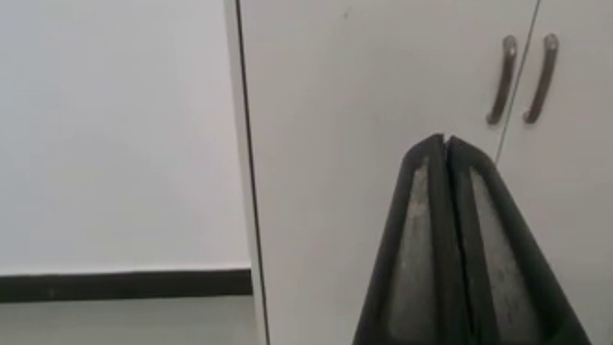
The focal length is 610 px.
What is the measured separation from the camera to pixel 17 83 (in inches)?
33.97

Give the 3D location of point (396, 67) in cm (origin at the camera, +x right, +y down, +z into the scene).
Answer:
(7.7, -8.9, 51.2)

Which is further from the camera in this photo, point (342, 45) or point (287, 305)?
point (287, 305)

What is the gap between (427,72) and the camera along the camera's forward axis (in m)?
0.518

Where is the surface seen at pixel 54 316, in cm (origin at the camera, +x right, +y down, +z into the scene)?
(-43.1, 25.1, 112.9)

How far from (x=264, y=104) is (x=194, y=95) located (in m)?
0.367

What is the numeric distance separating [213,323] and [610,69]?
815 mm

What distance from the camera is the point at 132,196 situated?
1.000 metres

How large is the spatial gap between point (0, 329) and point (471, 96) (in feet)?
3.091

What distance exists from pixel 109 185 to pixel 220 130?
20.7 cm

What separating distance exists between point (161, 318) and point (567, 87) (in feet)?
2.731

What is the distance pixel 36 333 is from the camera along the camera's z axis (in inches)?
43.65

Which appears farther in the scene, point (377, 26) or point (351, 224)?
point (351, 224)

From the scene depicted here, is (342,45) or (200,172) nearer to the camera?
(342,45)

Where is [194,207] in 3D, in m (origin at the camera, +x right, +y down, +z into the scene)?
(-0.175, 0.057, 1.017)

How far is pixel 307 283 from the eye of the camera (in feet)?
2.304

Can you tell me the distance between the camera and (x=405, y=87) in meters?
0.526

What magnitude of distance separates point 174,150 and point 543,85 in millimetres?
582

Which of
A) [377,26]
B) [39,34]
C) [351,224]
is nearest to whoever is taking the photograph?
[377,26]

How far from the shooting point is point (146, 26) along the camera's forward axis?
80.5 centimetres

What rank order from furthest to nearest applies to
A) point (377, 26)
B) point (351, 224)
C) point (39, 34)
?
1. point (39, 34)
2. point (351, 224)
3. point (377, 26)

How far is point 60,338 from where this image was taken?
3.613 feet

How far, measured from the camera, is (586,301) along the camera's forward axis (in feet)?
2.503
